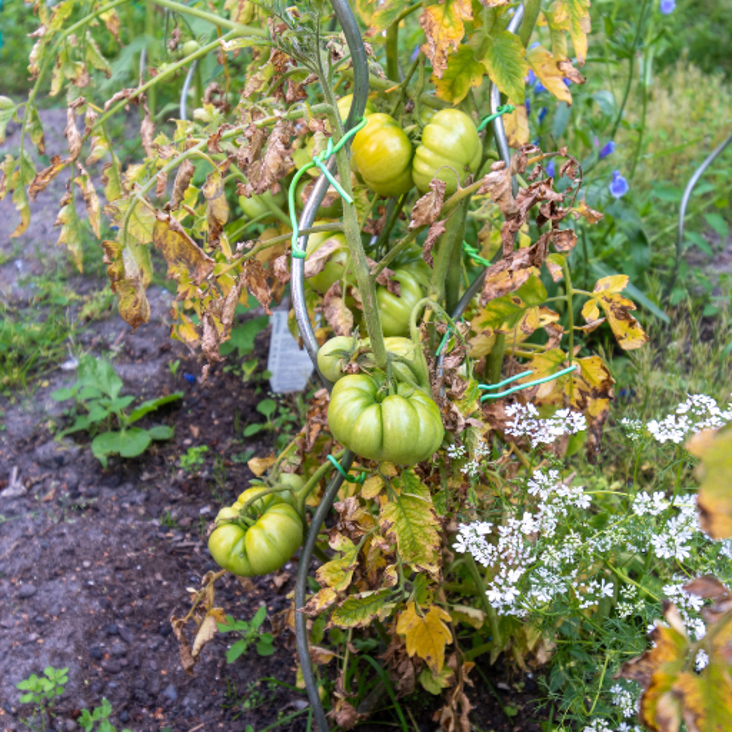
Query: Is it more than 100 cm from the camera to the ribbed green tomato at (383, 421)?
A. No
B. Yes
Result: A. No
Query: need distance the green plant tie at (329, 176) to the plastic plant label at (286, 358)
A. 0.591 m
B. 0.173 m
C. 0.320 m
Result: A. 0.591 m
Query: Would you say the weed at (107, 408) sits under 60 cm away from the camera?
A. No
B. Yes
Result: A. No
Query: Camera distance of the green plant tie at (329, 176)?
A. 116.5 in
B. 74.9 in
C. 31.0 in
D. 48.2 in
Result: C. 31.0 in
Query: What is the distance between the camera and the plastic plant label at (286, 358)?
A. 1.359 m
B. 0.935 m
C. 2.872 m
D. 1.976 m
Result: A. 1.359 m
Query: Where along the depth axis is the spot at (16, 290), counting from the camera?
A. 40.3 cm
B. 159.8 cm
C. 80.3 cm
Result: B. 159.8 cm
